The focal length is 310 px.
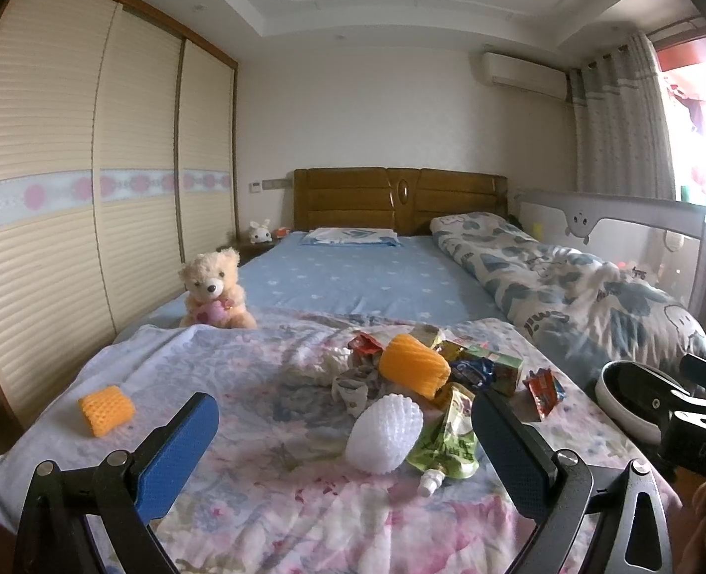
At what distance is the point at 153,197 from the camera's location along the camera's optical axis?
5.054ft

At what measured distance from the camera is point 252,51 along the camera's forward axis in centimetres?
200.7

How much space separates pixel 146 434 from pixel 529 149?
114.80 inches

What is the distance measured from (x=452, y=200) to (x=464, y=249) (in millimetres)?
991

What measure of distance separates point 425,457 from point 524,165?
2678 mm

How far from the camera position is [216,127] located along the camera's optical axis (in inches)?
83.53

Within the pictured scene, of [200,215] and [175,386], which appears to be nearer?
[175,386]

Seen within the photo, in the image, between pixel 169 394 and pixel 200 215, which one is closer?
pixel 169 394

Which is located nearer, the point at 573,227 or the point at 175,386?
the point at 175,386

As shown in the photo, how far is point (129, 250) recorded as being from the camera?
1.370 meters

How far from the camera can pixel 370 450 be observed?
0.238 m

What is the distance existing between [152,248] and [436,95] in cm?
242.1

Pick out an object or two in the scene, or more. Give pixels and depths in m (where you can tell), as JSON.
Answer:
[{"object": "red wrapper", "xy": [544, 391], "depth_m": 0.323}, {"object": "small orange net", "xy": [106, 408]}, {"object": "wooden headboard", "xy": [397, 197], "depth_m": 2.364}, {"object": "teddy bear", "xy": [215, 289], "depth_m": 0.611}, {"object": "big orange foam net", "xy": [414, 371]}, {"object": "floral sheet", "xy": [307, 525], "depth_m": 0.199}]

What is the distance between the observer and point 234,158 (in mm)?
2471

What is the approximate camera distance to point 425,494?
0.715 ft

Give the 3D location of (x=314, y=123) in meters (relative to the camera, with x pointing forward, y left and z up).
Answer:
(2.332, 0.314, 1.383)

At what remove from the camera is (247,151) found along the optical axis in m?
2.449

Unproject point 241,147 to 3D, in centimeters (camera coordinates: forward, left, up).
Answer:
(244.2, 99.0, 127.1)
